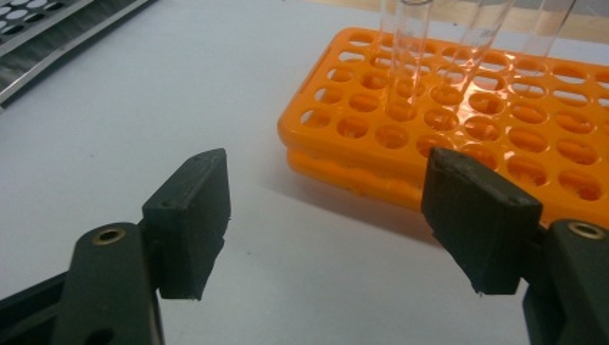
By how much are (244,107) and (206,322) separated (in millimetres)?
170

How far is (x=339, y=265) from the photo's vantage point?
0.179 m

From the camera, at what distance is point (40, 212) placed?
0.699 feet

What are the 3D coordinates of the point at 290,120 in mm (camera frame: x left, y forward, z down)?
(8, 185, -31)

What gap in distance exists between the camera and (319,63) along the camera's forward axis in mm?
217

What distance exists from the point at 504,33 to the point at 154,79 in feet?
1.143

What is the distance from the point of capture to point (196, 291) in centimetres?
7.4

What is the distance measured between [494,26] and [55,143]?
0.318 meters

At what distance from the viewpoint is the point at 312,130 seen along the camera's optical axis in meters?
0.178

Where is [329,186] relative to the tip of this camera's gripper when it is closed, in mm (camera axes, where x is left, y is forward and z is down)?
(-9, 101, 3)

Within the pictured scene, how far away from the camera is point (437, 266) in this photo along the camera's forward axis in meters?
0.176

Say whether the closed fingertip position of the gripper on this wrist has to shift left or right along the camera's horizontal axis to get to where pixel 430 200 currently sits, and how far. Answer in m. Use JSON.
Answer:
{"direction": "right", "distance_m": 0.031}

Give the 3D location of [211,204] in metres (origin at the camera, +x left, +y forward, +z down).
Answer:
(0.025, 0.085, 0.009)

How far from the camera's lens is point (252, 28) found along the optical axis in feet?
1.138

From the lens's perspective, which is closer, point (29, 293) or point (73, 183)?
point (29, 293)

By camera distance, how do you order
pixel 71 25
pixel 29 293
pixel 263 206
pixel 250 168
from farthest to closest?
pixel 71 25 > pixel 250 168 > pixel 263 206 > pixel 29 293

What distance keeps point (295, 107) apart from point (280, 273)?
3.89 inches

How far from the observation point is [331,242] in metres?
0.188

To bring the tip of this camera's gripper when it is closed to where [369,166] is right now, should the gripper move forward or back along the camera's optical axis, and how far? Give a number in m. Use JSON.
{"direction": "forward", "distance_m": 0.056}

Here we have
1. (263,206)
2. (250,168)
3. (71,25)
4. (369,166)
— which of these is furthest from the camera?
(71,25)

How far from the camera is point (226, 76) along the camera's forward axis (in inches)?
11.61

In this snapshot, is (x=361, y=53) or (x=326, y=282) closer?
(x=326, y=282)

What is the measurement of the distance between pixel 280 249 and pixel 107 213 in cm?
12.3

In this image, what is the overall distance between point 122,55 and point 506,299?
39.1cm

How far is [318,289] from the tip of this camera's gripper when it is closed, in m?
0.083

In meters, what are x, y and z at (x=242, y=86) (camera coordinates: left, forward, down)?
(0.056, 0.284, -0.078)

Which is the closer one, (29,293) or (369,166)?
(29,293)
